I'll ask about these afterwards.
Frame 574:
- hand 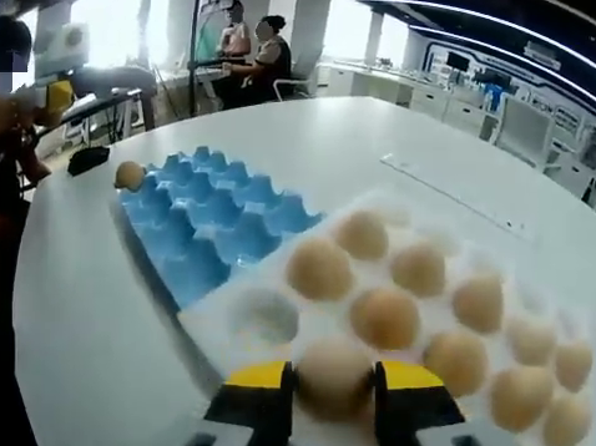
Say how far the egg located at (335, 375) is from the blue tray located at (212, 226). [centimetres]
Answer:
15 centimetres
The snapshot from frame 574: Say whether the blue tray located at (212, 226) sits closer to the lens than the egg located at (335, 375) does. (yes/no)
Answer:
No.
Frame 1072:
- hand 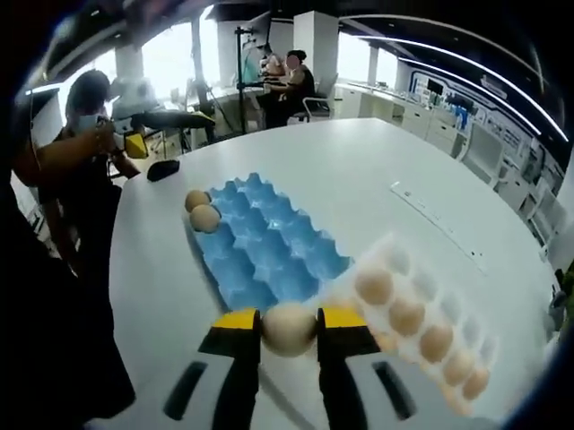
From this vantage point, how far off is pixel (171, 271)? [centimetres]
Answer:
22 centimetres.
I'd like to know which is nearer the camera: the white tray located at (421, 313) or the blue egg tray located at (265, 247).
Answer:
The nearer one is the white tray.
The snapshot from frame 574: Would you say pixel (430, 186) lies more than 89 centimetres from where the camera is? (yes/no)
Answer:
No.
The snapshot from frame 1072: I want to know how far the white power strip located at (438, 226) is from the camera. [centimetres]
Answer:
Somewhere near 29 centimetres.
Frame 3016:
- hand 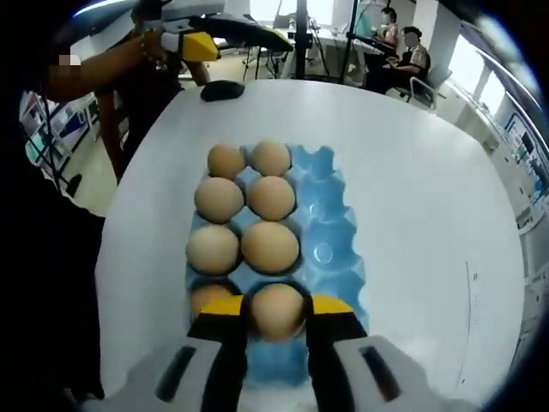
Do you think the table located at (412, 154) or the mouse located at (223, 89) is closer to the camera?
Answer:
It looks like the table is nearer.
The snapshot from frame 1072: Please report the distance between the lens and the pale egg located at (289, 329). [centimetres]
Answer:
The pale egg located at (289, 329) sits about 9 centimetres away.
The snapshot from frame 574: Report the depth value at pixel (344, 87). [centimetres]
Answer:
Somewhere near 291 centimetres.
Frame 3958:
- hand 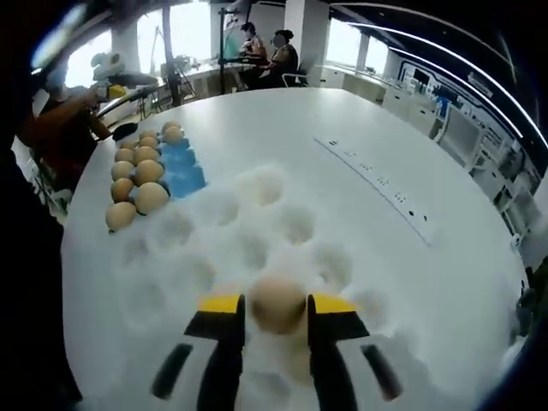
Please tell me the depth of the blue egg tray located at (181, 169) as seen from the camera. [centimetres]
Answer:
Around 22 centimetres.
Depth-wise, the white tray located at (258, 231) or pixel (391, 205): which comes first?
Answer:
The white tray located at (258, 231) is closer.
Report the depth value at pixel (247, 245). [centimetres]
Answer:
Its depth is about 15 centimetres.
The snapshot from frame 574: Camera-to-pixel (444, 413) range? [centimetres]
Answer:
Depth: 5 centimetres.
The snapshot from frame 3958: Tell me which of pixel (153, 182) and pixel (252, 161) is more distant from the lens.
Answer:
I think pixel (252, 161).
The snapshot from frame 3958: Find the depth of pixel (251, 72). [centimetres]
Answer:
Somewhere near 166 centimetres.
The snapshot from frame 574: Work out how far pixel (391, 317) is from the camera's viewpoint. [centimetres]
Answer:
Pixel (391, 317) sits about 14 centimetres away.
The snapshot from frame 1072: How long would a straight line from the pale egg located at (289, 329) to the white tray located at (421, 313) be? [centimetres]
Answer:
Looks like 15 centimetres.
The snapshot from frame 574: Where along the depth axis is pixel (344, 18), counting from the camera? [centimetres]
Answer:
Close to 433 centimetres.
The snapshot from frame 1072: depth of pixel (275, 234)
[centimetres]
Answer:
Its depth is about 23 centimetres.
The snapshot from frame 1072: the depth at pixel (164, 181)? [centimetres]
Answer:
Close to 39 centimetres.
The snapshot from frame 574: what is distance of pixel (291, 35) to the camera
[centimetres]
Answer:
I'd estimate 342 centimetres.
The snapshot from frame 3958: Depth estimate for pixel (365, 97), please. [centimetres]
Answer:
Depth: 254 centimetres.
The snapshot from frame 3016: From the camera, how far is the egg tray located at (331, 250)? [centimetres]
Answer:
Depth: 15 centimetres.
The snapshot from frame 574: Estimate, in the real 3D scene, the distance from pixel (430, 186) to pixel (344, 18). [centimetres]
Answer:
approx 597 centimetres
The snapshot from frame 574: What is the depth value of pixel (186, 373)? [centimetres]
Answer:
Looks like 14 centimetres.
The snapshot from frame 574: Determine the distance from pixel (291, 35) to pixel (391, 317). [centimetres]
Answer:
Roughly 449 centimetres.
